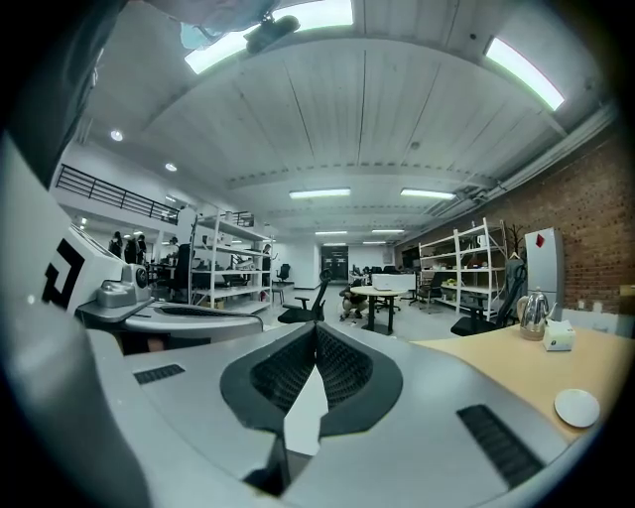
Between the spot at [362, 168] and the spot at [409, 313], the lens is nearest to the spot at [362, 168].
The spot at [292, 283] lies at a distance from the spot at [243, 267] of about 3.80 m.
Along the camera's viewing axis, the spot at [373, 310] is 2.33 m out.
Comparing the spot at [351, 305] and the spot at [292, 283], the smaller distance from the camera belongs to the spot at [351, 305].
